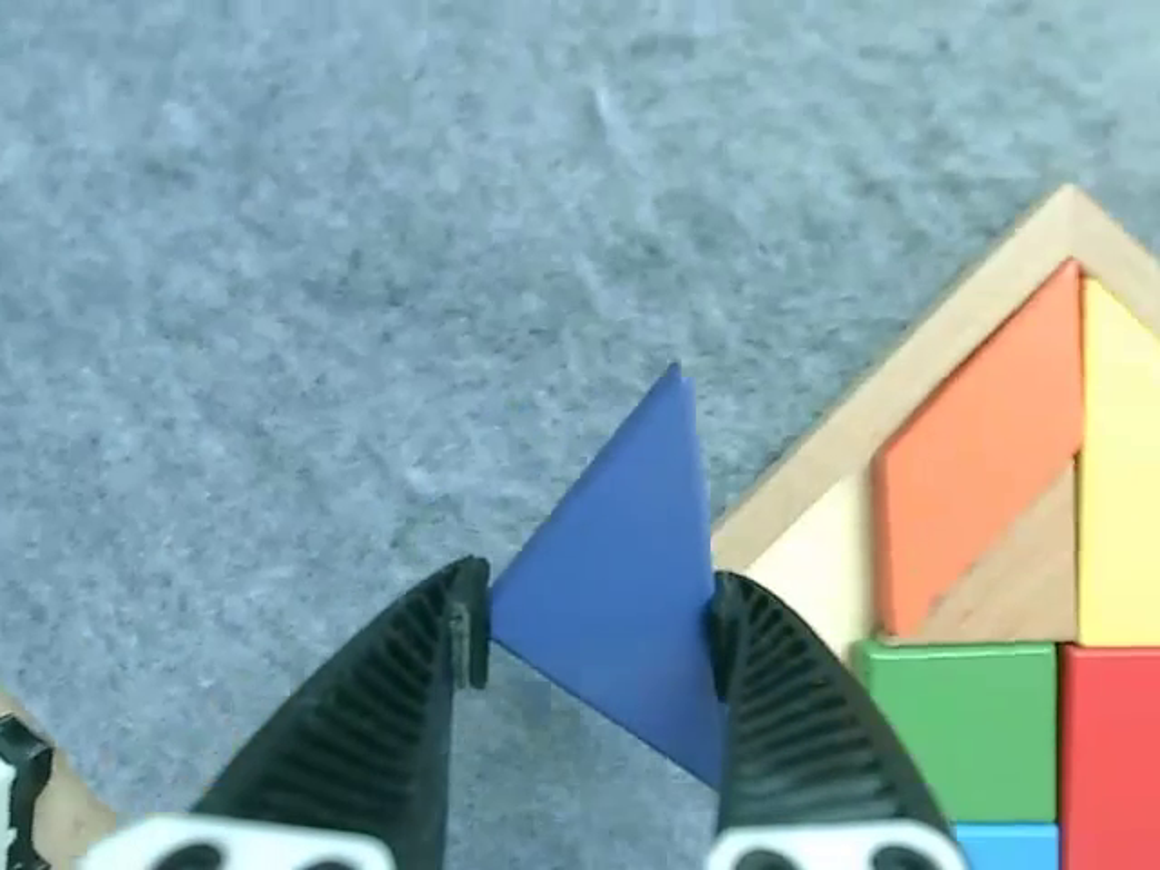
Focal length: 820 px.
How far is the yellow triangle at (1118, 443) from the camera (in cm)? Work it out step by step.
Real span ≈ 6.5 cm
Opposite edges: (1118, 299), (1118, 646)
Apparent span = 646 - 299 = 347 px
Distance from the camera = focal length × real span / apparent span = 820 × 6.5 / 347 = 15.4 cm
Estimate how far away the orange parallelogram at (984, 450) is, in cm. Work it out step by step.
Real span ≈ 2.7 cm
Opposite edges: (929, 399), (1033, 497)
Apparent span = √((1033 - 929)² + (497 - 399)²) = 143 px
Distance from the camera = focal length × real span / apparent span = 820 × 2.7 / 143 = 15.5 cm
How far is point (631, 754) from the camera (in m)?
0.174
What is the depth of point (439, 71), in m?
0.164
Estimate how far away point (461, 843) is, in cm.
17.9
